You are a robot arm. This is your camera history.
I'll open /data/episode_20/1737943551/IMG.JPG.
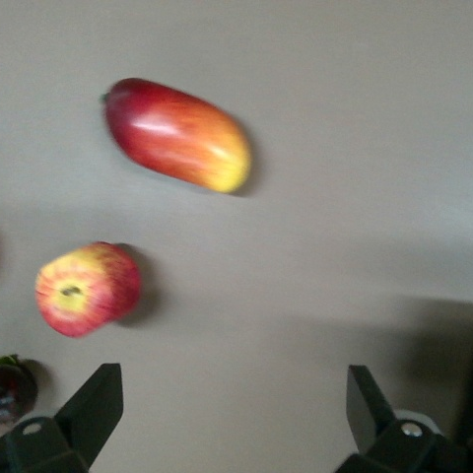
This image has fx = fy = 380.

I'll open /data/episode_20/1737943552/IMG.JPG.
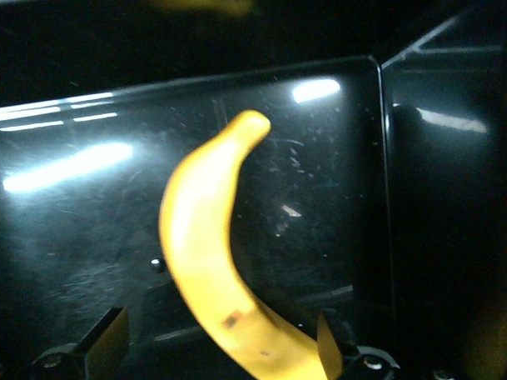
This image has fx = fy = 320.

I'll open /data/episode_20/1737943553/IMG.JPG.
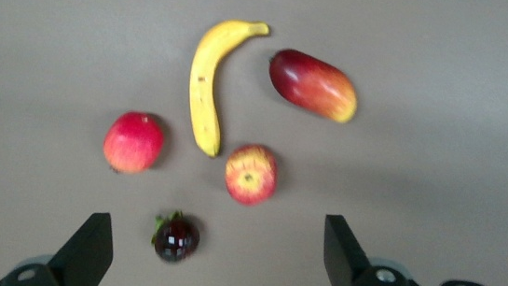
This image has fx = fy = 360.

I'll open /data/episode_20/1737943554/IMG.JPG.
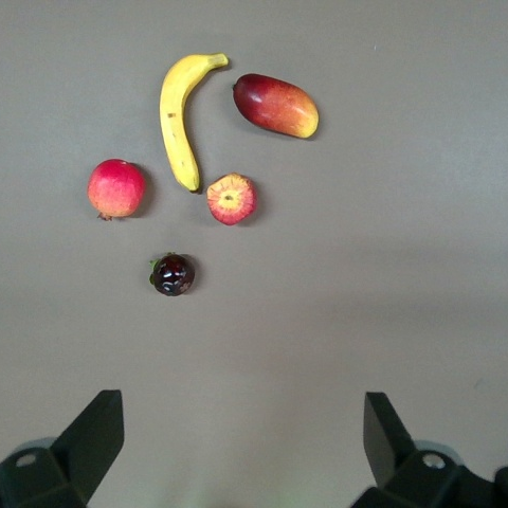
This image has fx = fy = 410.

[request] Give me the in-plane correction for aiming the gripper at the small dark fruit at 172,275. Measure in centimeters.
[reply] Left by 12.7 cm / up by 0.2 cm.
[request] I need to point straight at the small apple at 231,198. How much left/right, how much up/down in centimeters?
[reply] Left by 4.0 cm / up by 10.8 cm.
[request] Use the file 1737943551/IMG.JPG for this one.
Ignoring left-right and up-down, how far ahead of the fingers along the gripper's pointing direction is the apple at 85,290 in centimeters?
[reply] ~11.5 cm.
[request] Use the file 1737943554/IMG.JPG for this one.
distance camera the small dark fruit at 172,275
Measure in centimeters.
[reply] ~57.9 cm.
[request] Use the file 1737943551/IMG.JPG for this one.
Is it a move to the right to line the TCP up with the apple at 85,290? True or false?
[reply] False.
